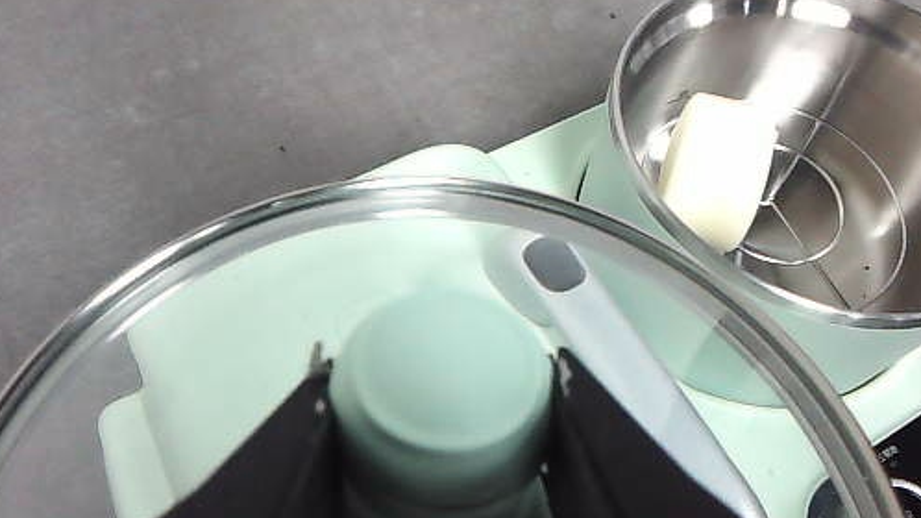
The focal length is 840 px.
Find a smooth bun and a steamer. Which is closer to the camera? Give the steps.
Smooth bun: pixel (722, 169), depth ≈ 32.6 cm
Steamer: pixel (823, 154), depth ≈ 37.3 cm
Depths: 32.6 < 37.3
Closer: smooth bun
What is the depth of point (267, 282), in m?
0.19
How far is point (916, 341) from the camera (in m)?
0.29
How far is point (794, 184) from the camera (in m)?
0.37
